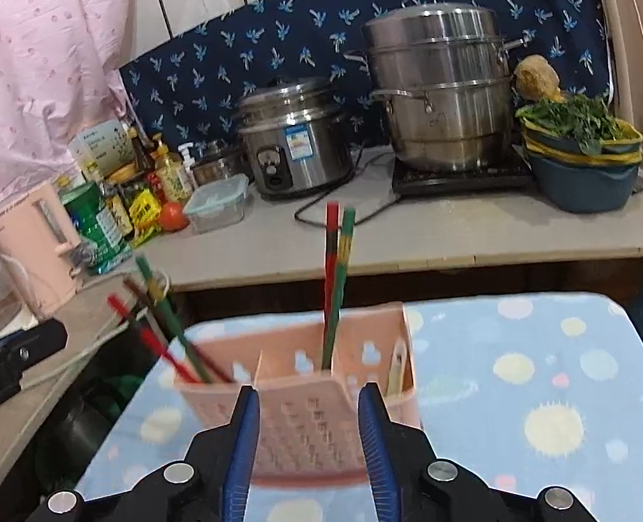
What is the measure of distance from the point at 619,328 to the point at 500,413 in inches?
8.33

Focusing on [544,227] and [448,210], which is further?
[448,210]

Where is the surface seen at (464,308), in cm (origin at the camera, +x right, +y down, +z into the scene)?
(19.1, 6.0, 49.8)

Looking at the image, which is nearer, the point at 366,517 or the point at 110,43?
the point at 366,517

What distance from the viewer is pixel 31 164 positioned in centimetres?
79.7

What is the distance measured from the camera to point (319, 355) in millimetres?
326

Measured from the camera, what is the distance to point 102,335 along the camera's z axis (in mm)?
557

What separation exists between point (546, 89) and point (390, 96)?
347 millimetres

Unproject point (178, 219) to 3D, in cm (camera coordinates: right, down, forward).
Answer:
(-35.6, -10.8, 93.4)

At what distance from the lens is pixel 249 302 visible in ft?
2.56

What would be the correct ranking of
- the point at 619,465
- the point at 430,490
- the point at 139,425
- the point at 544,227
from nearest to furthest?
1. the point at 430,490
2. the point at 619,465
3. the point at 139,425
4. the point at 544,227

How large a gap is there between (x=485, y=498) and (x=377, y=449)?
0.100 ft

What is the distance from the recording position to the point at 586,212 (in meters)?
0.57

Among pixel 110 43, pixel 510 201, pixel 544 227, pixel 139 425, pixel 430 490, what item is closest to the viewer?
pixel 430 490

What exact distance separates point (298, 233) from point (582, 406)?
568 millimetres

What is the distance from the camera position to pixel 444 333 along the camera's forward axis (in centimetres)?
46.6

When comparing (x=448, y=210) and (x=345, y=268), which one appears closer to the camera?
(x=345, y=268)

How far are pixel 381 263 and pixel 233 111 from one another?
2.701ft

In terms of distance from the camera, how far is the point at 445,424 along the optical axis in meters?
0.35

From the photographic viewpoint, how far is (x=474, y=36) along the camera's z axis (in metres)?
0.57

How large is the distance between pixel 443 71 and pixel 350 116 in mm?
500

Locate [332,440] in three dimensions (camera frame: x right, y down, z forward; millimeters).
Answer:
(9, 143, 291)

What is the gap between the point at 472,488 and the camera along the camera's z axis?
0.07 meters
